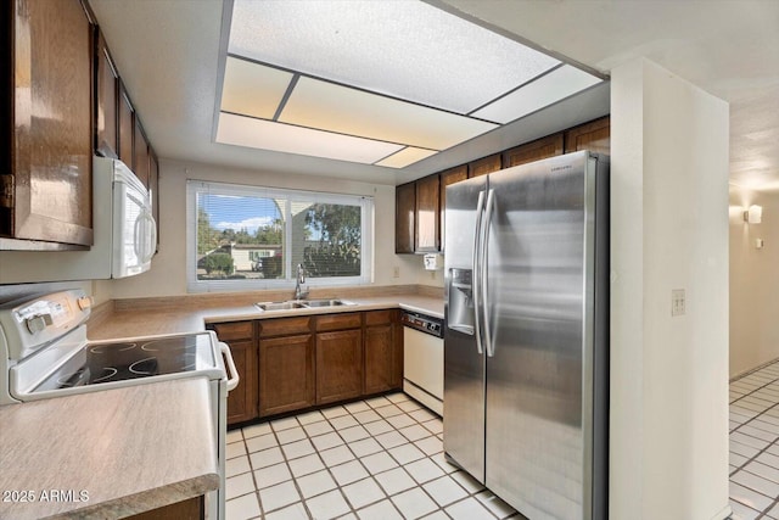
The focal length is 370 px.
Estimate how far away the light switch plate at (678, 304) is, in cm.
166.0
